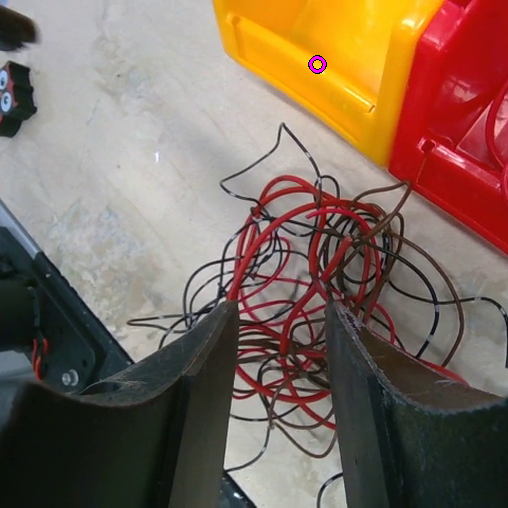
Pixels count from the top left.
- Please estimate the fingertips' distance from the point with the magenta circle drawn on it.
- Approximately 115 mm
